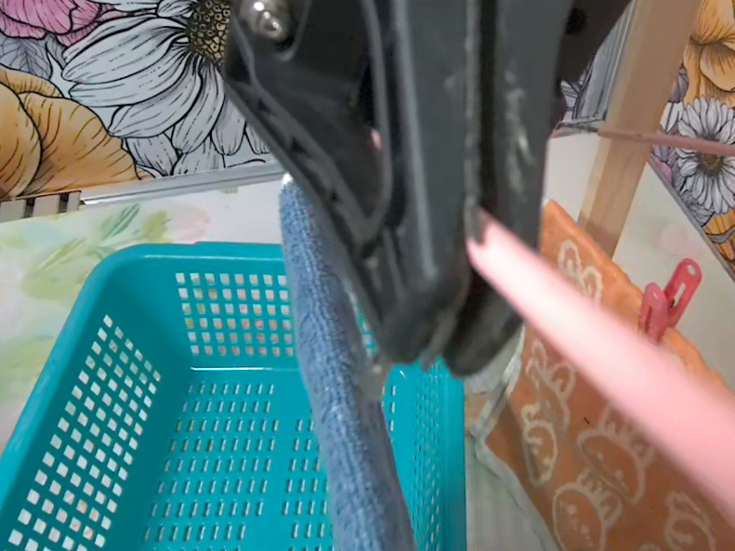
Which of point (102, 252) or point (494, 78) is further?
point (102, 252)

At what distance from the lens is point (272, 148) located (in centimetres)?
11.0

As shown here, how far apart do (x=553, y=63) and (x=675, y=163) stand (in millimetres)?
708

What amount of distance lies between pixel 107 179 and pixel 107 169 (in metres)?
0.01

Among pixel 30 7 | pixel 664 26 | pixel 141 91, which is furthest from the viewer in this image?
pixel 141 91

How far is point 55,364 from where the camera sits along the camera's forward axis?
0.45m

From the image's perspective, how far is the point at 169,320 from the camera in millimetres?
530

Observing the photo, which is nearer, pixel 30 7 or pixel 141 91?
pixel 30 7

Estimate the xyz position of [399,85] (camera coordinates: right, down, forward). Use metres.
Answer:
(0.004, -0.019, 0.069)

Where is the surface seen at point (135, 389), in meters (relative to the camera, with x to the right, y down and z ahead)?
(-0.159, 0.075, 0.511)

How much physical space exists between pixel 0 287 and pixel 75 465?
0.24m

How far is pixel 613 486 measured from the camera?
0.38 metres

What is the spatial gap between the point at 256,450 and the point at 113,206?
0.30m

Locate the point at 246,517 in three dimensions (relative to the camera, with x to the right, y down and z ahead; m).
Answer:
(-0.077, 0.157, 0.483)

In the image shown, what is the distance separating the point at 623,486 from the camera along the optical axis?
1.195 feet

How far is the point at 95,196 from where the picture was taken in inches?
27.93

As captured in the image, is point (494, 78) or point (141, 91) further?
point (141, 91)

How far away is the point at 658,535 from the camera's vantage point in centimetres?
36.1

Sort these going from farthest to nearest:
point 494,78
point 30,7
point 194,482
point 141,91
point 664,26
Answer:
point 141,91 → point 30,7 → point 194,482 → point 664,26 → point 494,78

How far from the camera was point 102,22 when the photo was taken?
63.0cm

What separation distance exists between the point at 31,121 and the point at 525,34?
721 millimetres

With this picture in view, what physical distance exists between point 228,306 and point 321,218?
441 mm

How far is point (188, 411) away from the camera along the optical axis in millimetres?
538
